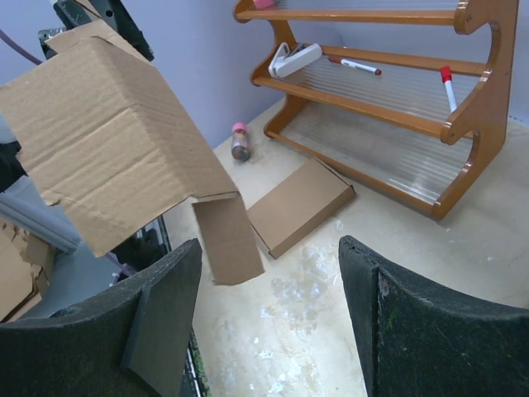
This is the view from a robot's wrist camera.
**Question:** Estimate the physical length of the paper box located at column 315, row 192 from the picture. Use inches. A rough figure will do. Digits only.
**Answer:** 8

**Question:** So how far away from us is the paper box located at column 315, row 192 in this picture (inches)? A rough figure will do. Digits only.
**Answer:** 25

